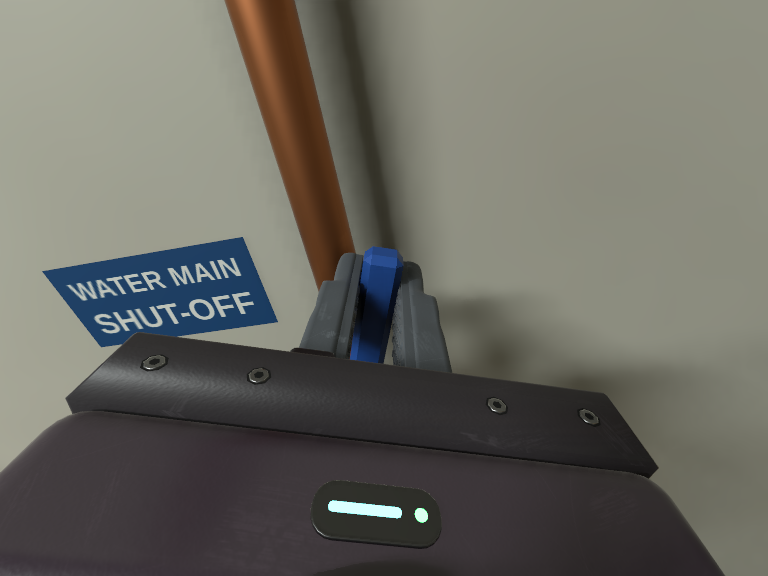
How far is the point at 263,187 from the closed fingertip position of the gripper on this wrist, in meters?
0.099

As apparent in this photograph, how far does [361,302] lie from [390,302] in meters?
0.012

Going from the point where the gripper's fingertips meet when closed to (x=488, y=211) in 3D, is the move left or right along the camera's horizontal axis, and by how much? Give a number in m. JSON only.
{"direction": "right", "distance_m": 0.068}

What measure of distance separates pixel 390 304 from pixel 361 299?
0.48 inches

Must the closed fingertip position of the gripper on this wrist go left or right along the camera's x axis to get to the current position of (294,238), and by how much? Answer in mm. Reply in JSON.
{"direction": "left", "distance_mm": 56}

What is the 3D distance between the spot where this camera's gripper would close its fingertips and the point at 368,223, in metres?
0.063

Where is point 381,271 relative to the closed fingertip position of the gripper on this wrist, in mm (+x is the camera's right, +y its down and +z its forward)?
(2, 0, -32)

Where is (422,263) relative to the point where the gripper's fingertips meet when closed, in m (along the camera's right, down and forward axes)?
(0.029, -0.011, 0.065)

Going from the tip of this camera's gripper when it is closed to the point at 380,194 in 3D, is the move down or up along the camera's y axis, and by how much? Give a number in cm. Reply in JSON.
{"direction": "up", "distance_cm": 5.1}

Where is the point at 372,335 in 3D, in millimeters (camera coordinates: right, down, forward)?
(-5, 21, 147)

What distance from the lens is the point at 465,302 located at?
9.63 inches

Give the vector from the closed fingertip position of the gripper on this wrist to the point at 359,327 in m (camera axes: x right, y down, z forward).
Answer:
(-0.008, 0.023, -0.017)

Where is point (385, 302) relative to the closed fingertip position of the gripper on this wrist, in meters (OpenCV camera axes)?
(0.003, 0.012, -0.025)

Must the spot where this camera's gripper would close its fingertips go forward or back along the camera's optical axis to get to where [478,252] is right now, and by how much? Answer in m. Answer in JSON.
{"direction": "forward", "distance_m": 0.061}

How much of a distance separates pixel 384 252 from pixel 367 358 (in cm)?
5.1

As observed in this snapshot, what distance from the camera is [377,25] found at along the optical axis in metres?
0.165

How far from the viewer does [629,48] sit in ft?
0.550

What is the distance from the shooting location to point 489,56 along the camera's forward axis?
17.0cm

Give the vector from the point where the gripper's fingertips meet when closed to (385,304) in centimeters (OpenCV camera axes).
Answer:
(0.3, 1.3, -2.5)

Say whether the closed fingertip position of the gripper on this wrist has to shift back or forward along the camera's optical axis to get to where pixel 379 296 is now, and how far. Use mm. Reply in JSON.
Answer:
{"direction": "back", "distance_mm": 26}
